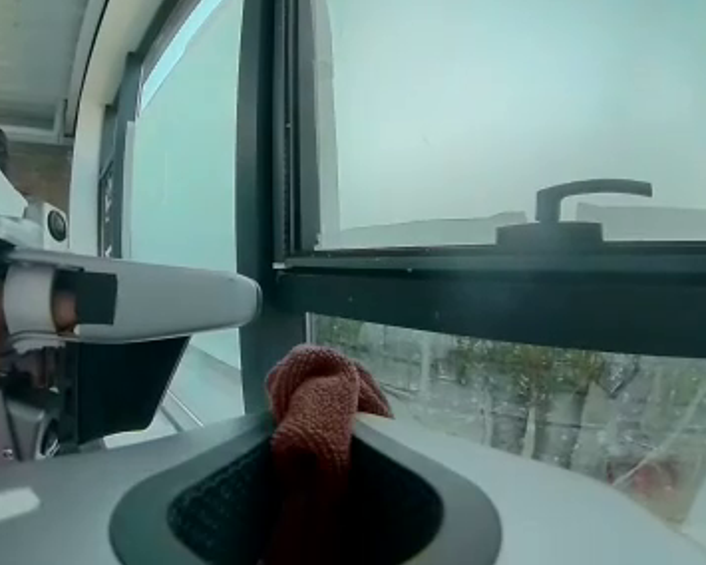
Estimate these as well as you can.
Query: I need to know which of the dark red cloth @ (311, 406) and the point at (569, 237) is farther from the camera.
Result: The point at (569, 237).
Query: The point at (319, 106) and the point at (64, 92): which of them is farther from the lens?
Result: The point at (64, 92).
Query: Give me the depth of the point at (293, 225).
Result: Approx. 52.7 cm.
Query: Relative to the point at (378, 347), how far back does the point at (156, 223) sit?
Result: Approx. 70.3 cm.
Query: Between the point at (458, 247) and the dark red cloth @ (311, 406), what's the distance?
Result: Approx. 31.4 cm.
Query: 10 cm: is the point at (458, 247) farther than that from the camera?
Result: Yes.
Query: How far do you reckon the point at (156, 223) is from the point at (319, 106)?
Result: Approx. 111.4 cm.
